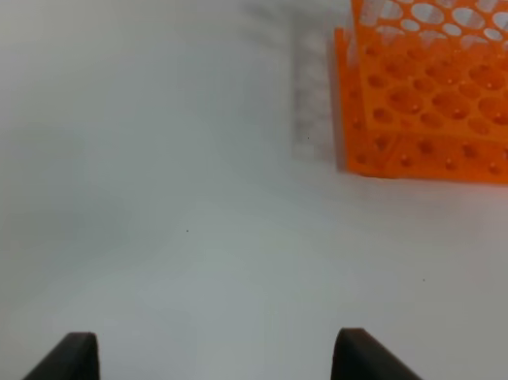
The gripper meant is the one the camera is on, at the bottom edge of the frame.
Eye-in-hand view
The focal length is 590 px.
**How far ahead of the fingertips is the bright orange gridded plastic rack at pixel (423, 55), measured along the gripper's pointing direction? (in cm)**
Approximately 39.1 cm.

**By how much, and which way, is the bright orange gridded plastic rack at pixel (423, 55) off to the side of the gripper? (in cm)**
Roughly 17.7 cm right for the bright orange gridded plastic rack at pixel (423, 55).

